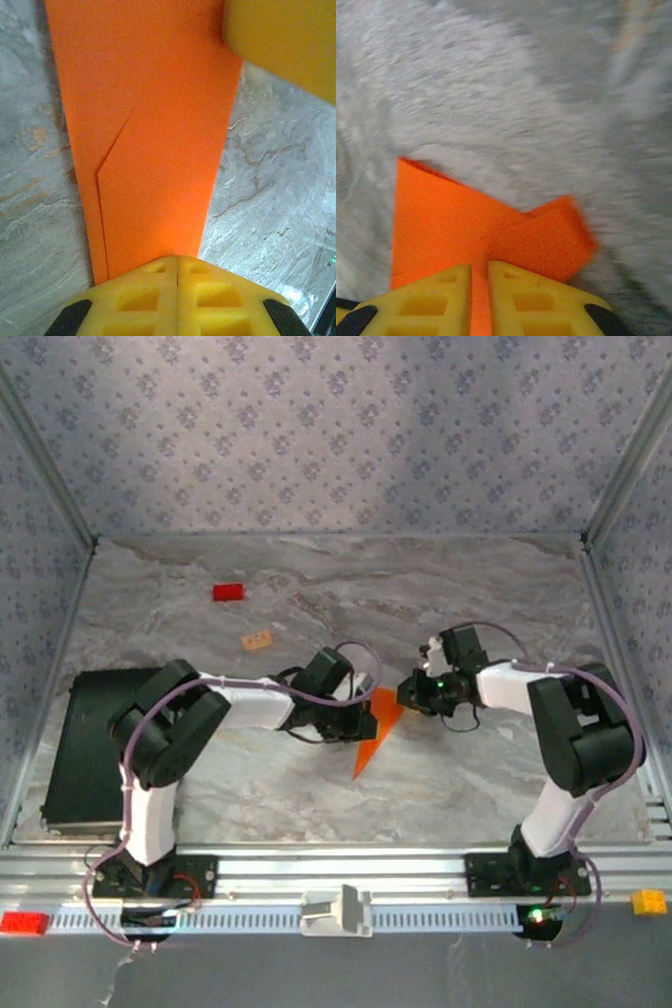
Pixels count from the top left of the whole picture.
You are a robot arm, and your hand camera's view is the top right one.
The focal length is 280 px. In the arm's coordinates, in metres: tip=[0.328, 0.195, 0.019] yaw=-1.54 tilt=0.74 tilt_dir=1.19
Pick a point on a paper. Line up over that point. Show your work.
Paper: at (448, 228)
Going straight down, the gripper lands at: (485, 272)
Error right in the image ≈ -0.017 m
Error up in the image ≈ 0.013 m
Image right, in the arm's axes = (cos(yaw), sin(yaw)) = (cos(-1.54), sin(-1.54)) = (0.031, -1.000)
Image up, in the arm's axes = (-sin(yaw), cos(yaw)) = (1.000, 0.031)
Move = error right · image right + error up · image up = -0.017 · (0.031, -1.000) + 0.013 · (1.000, 0.031) = (0.012, 0.017) m
New position = tip + move = (0.328, 0.195) + (0.012, 0.017) = (0.340, 0.212) m
Distance to move = √(0.012² + 0.017²) = 0.021 m
Lined up to begin with (within 0.02 m)? 0.021 ≥ 0.02, so no
